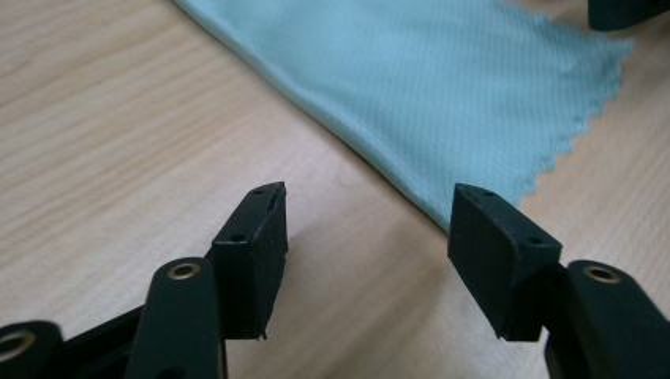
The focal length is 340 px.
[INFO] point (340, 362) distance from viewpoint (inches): 3.9
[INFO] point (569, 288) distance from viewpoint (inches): 2.4
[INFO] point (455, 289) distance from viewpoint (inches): 4.3
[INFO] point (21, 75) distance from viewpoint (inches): 5.5
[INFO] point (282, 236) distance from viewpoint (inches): 3.5
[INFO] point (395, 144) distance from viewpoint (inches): 5.2
